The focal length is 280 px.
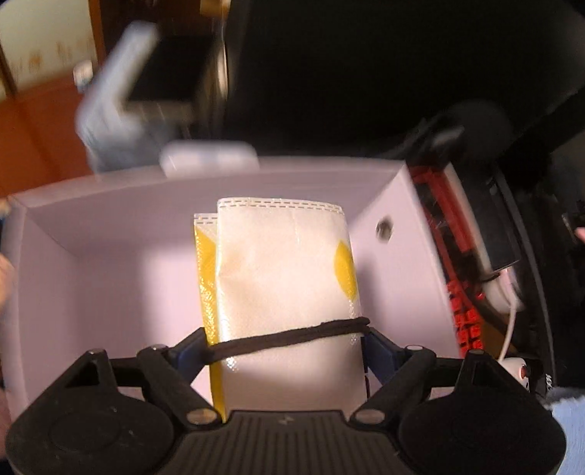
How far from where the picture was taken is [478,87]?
222 mm

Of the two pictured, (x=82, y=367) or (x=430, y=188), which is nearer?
(x=82, y=367)

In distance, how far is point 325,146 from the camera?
1.032ft

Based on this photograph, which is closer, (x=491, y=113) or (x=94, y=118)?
(x=94, y=118)

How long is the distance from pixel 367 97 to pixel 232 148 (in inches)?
5.45

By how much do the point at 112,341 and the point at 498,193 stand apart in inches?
17.68

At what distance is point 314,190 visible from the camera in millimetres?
228

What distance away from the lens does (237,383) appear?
0.102 m

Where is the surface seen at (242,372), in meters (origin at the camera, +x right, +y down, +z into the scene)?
(-0.020, 0.053, 0.104)

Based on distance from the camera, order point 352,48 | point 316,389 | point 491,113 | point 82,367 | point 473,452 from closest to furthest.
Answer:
point 473,452 < point 82,367 < point 316,389 < point 352,48 < point 491,113

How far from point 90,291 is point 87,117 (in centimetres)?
16.0

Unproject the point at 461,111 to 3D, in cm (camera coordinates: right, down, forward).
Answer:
(17.5, -13.5, 23.9)

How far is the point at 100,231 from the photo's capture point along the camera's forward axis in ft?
0.614

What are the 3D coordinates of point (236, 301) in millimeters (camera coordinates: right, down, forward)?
(-23, 27, 116)

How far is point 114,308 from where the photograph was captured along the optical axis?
21.1 cm

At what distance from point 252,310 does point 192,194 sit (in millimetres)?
108

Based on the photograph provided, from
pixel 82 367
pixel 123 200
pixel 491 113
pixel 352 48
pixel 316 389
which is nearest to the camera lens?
pixel 82 367

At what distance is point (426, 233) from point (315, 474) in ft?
0.727

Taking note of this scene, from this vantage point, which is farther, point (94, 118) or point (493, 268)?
point (493, 268)

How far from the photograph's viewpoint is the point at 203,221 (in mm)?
131

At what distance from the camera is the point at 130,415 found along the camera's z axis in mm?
47

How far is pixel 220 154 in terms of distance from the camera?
254 mm
